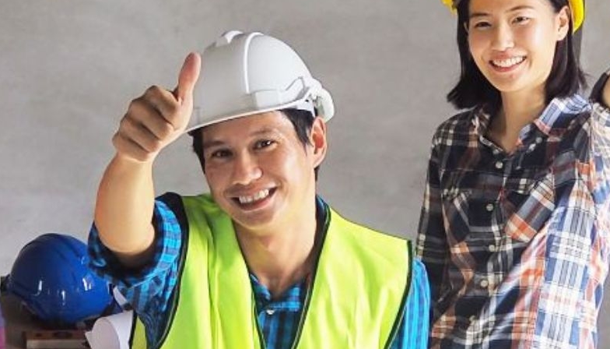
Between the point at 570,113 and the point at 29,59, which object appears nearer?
the point at 570,113

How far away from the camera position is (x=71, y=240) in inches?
126

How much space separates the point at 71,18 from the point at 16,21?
227 millimetres

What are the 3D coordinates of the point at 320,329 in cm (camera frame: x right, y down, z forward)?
(2, 23, 165)

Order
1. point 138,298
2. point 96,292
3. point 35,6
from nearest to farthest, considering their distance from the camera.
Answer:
point 138,298 → point 96,292 → point 35,6

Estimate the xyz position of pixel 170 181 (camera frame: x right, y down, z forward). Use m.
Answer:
(-0.59, 0.03, 4.79)

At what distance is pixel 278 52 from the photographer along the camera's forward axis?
1.71 m

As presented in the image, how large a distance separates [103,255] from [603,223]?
1.05 metres

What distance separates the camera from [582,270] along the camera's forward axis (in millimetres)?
2137

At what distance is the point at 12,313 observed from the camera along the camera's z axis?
316 centimetres

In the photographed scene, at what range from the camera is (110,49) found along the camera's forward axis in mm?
4612

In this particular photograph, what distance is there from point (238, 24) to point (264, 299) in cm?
316

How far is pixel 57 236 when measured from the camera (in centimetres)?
323

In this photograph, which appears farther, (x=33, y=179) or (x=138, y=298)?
(x=33, y=179)

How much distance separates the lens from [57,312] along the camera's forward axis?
3034 mm

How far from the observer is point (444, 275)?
2.26 meters

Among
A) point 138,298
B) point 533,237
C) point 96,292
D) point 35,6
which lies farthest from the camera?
point 35,6

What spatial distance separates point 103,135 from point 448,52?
154 cm

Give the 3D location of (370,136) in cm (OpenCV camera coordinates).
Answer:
(29, -17, 489)

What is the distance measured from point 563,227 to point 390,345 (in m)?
0.58

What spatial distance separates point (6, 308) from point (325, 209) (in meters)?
1.73

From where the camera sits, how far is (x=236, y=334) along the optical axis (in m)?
1.62

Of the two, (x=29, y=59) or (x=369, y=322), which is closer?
(x=369, y=322)
